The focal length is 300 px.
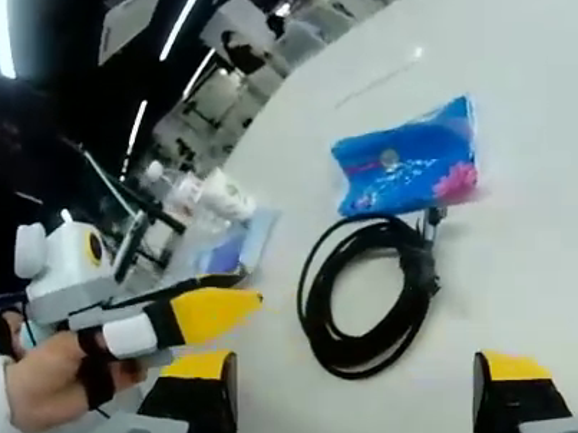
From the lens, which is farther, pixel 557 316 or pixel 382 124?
pixel 382 124

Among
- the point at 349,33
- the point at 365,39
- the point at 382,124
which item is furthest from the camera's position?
the point at 349,33

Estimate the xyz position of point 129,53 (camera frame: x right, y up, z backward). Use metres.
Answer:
(-2.543, 2.399, -3.666)

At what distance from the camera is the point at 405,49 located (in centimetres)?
41.0

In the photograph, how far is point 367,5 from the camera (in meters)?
2.116

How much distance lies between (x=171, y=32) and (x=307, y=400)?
541.4cm

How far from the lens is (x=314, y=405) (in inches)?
6.88

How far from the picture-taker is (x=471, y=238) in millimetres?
154

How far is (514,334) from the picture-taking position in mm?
104

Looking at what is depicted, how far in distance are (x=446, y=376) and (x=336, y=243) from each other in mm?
155

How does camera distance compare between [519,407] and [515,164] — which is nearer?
[519,407]

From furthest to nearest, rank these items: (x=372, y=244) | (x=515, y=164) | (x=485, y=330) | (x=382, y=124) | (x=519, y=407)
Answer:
(x=382, y=124) > (x=372, y=244) > (x=515, y=164) > (x=485, y=330) > (x=519, y=407)

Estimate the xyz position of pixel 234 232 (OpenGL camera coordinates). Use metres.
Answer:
(-0.086, -0.025, -0.469)

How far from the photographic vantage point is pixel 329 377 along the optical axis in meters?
0.180

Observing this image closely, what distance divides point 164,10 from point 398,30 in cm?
450.9

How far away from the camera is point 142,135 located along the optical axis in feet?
15.765

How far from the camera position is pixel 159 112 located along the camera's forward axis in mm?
4761

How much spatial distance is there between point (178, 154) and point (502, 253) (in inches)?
213.12

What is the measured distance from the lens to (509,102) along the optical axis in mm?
181

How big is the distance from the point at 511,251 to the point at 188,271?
1.942ft

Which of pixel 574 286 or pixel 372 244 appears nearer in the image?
pixel 574 286

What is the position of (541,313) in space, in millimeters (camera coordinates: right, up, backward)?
(113, -46, -97)

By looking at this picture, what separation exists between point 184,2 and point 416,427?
5.259 meters
